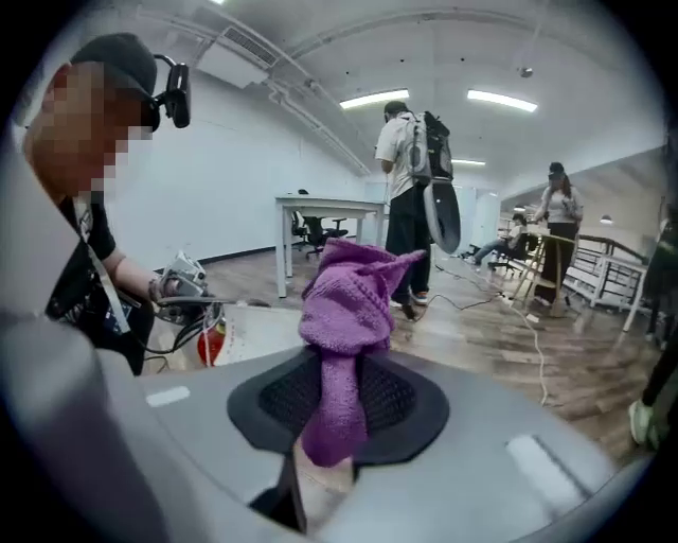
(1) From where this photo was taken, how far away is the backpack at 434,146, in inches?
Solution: 28.9 in
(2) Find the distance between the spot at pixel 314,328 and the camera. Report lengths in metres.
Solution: 0.097 m
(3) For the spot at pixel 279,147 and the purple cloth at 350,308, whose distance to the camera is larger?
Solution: the spot at pixel 279,147
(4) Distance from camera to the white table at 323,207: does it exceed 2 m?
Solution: nope
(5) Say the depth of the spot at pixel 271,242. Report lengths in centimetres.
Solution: 295.2 cm
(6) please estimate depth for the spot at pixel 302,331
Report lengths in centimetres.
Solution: 9.8 cm
